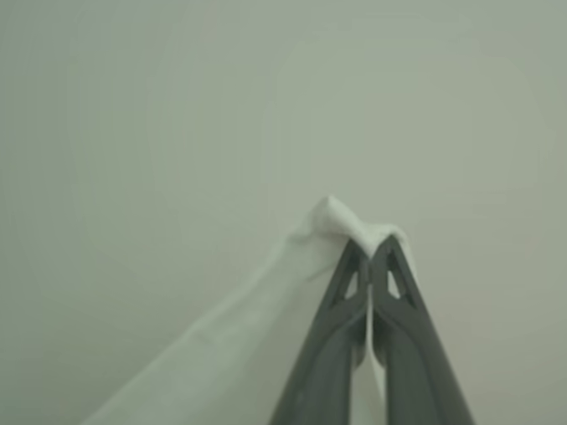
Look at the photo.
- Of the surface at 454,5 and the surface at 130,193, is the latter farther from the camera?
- No
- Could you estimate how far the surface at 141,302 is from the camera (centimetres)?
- Around 26.4 centimetres.
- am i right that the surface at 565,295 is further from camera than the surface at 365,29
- Yes
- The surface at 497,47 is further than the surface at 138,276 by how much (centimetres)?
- It's 4.5 centimetres deeper.
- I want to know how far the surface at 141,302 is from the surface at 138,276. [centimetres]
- Estimated: 1.7 centimetres.
